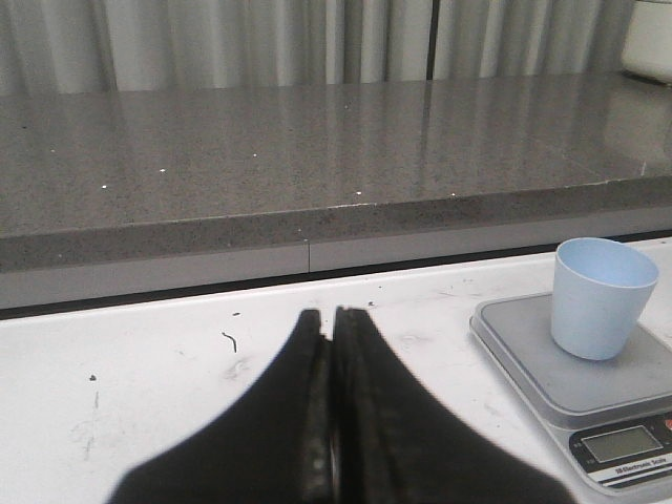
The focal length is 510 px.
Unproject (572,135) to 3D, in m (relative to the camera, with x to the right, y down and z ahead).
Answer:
(0.367, -0.144, 0.806)

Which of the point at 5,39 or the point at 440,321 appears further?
the point at 5,39

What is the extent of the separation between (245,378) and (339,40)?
2.850 feet

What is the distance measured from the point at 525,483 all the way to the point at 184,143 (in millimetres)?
775

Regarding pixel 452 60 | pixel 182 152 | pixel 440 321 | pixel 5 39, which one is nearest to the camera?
pixel 440 321

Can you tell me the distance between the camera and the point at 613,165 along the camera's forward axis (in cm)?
68.6

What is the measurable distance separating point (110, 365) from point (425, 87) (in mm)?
884

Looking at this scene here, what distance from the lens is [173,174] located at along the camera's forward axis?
0.661 m

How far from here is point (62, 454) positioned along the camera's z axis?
39.6 cm

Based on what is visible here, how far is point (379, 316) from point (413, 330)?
0.133 ft

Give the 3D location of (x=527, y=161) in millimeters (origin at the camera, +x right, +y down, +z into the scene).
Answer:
(260, -92, 705)

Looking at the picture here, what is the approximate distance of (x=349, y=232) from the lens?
59.1 centimetres

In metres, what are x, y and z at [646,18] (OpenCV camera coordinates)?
(0.675, -0.459, 1.131)

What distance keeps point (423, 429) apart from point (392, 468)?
1.0 centimetres

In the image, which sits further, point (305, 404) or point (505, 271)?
point (505, 271)

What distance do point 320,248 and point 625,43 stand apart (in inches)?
39.72

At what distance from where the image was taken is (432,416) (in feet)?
0.248

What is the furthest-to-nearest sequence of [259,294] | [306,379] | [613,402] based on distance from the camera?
1. [259,294]
2. [613,402]
3. [306,379]

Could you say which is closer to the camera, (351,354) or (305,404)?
(305,404)

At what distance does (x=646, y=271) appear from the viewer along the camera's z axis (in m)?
0.412

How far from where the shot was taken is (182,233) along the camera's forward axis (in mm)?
548

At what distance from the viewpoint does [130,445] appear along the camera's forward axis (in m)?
0.403

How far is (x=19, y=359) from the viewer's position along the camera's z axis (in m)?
0.490
